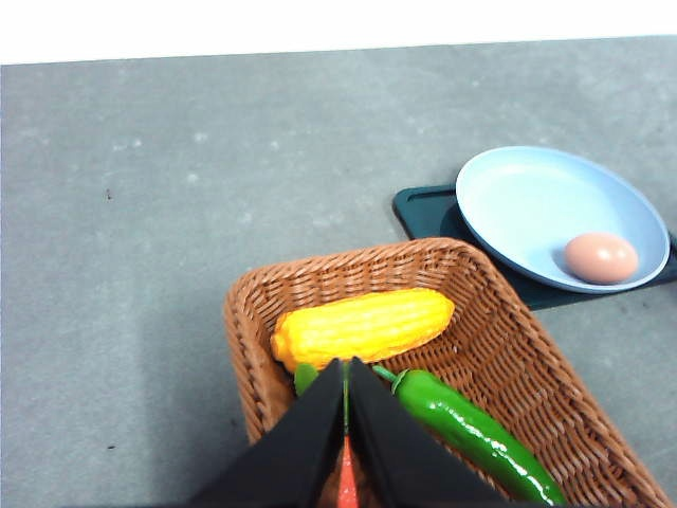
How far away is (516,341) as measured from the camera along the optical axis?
0.328 meters

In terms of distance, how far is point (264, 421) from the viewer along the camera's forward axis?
0.257 metres

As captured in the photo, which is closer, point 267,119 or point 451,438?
point 451,438

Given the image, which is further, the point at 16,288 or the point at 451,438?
the point at 16,288

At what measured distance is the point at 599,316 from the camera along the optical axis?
424 mm

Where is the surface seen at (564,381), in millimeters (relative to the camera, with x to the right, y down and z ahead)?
(130, 79, 297)

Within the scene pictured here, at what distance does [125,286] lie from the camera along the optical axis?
1.278 feet

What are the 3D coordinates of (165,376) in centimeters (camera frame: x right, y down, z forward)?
(-13.1, 8.6, 34.0)

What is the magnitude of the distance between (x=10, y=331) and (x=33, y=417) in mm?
77

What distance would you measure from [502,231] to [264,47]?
457 millimetres

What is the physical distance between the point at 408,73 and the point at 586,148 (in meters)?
0.272

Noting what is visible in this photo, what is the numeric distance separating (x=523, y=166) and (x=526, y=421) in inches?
12.61

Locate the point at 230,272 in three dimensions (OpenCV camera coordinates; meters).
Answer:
(-0.105, 0.016, 0.412)

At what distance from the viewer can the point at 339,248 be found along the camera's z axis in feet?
1.465

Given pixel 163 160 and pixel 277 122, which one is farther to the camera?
pixel 277 122

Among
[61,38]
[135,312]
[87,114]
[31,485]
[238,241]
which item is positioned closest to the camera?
[31,485]

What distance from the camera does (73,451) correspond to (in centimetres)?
29.8

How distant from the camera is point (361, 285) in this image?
0.362 m

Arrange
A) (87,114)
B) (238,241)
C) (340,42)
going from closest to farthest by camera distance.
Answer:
(238,241) → (87,114) → (340,42)

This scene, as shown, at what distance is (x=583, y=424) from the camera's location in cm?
28.5

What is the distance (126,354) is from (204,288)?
77 millimetres

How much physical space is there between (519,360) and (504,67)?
0.594 meters

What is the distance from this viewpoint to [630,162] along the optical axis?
0.610m
